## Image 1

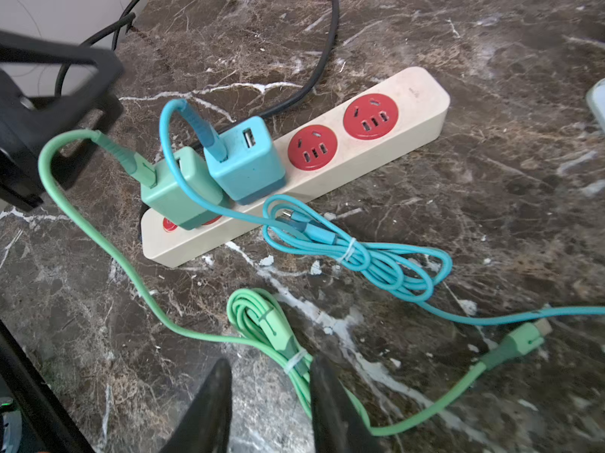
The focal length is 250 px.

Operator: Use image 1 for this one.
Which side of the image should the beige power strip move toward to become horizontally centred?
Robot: Left.
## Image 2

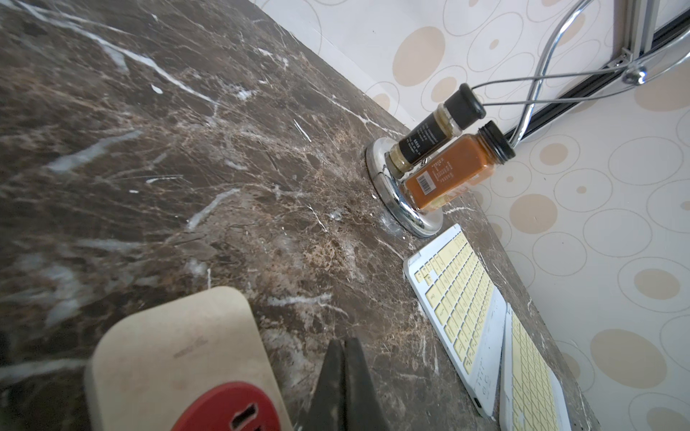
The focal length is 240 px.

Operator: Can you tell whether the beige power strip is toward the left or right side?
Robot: Left.
